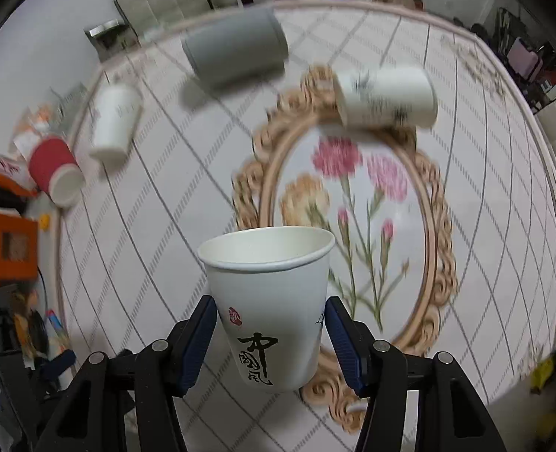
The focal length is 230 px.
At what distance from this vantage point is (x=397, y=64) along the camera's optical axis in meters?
0.217

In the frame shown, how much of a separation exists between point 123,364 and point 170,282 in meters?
0.152

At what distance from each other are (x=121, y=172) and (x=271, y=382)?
0.274m

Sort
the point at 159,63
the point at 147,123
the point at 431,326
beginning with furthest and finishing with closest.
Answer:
1. the point at 159,63
2. the point at 147,123
3. the point at 431,326

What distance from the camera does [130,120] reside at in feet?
0.734

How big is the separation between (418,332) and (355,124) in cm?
19.7

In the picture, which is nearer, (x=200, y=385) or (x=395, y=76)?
(x=395, y=76)

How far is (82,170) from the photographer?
0.800 ft

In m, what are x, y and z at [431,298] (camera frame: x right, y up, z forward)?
(0.144, -0.064, 0.171)

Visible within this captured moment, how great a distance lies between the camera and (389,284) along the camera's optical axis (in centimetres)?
17.9

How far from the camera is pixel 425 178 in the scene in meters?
0.190

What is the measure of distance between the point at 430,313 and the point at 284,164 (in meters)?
0.197

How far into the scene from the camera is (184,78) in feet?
0.802

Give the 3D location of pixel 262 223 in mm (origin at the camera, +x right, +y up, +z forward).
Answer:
(-14, 2, 199)

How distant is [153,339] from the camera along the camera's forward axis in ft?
0.629

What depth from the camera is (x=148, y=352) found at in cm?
6.1

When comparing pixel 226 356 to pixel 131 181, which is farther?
pixel 131 181

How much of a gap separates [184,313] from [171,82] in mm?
293

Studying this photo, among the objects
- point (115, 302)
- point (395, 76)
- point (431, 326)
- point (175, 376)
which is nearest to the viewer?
point (175, 376)

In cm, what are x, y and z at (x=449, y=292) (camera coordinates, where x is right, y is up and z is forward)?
(16.7, -6.1, 16.9)

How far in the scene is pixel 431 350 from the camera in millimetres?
161

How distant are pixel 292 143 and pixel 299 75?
98 mm

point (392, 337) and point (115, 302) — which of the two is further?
point (115, 302)
